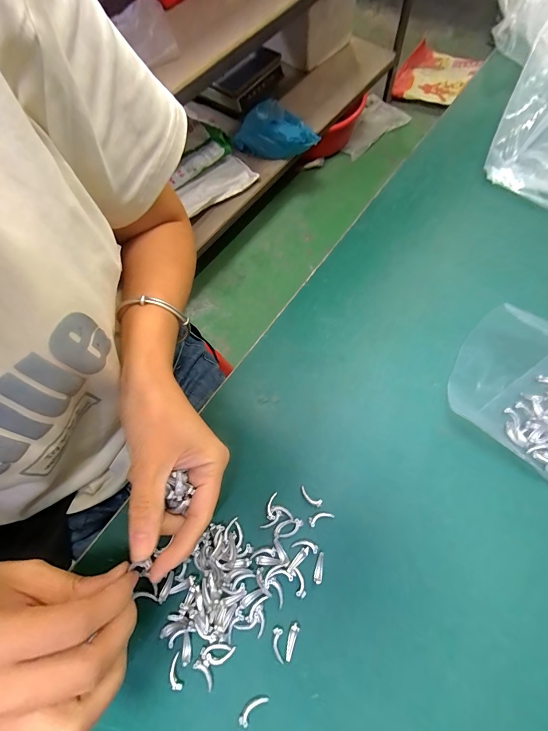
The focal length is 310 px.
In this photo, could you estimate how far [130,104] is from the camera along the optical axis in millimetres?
207

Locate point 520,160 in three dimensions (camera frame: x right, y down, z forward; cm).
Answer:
(27.7, -23.0, 34.9)

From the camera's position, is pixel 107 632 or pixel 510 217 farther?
pixel 510 217

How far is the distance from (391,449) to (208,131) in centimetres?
117.2

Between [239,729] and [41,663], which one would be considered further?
[239,729]

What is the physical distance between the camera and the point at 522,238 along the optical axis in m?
0.320

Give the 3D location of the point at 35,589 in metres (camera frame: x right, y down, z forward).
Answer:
(-0.127, 0.119, 0.165)

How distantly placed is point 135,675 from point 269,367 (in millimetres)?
241

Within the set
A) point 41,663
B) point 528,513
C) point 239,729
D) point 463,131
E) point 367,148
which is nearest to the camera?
point 41,663

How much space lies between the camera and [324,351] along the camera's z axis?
29.5 centimetres

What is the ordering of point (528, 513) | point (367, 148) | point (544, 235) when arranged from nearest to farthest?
point (528, 513), point (544, 235), point (367, 148)

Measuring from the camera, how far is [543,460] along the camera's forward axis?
24.7 cm

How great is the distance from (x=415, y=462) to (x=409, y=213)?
27.0cm

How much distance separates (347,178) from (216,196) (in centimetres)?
66.5

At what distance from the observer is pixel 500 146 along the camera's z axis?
1.145 ft

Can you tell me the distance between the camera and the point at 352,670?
0.210 metres

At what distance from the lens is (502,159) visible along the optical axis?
343mm

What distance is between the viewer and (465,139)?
1.224ft

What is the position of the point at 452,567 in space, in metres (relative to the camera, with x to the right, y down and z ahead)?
(0.130, 0.148, 0.227)

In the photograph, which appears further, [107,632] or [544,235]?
[544,235]

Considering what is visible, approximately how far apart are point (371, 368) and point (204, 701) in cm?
27.0

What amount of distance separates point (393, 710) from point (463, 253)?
38.4 cm

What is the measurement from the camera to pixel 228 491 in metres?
0.252
